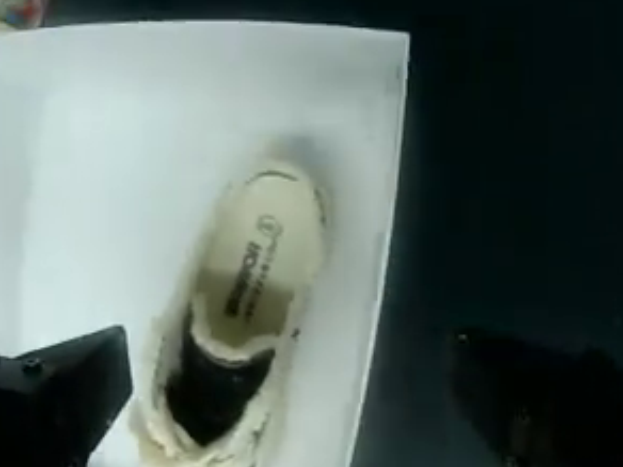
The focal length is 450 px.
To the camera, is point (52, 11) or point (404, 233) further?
point (52, 11)

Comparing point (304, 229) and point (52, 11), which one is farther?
point (52, 11)

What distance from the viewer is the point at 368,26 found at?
0.971 feet

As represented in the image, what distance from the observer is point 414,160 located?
296mm

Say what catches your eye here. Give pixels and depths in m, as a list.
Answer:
- white shoebox (18,210): 0.321 m
- cream shoe (233,335): 0.260 m

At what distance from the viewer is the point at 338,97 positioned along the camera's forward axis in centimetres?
28.5

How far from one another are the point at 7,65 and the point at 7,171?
0.108 metres

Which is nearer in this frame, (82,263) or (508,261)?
(508,261)

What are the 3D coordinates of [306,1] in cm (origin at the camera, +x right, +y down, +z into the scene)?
(-0.3, -17.0, 30.1)

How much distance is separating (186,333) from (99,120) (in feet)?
0.620

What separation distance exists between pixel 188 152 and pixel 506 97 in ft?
0.762

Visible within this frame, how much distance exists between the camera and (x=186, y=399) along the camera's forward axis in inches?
10.21

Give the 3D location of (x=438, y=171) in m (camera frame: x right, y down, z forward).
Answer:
(0.086, -0.040, 0.295)

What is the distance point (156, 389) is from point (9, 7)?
140.1cm

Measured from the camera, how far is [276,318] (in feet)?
0.954

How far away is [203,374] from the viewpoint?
0.822 feet

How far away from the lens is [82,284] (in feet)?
1.079

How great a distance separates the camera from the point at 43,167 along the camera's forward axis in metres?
0.331
